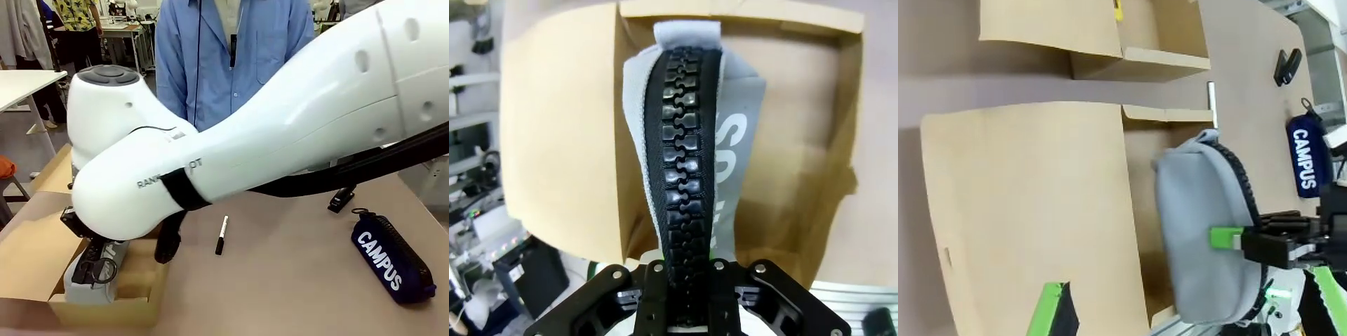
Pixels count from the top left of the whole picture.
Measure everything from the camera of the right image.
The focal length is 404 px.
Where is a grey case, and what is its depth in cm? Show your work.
Location: (1196, 223)
Endpoints: (1196, 136), (1232, 322)
Size in pixels = √((1232 − 1196)² + (322 − 136)²) = 189 px
True size ≈ 21.2 cm
Depth = focal length × true size / size in pixels = 404 × 21.2 / 189 = 45.3 cm
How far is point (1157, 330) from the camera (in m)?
0.759
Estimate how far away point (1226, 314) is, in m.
0.432
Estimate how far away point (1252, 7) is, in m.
0.898
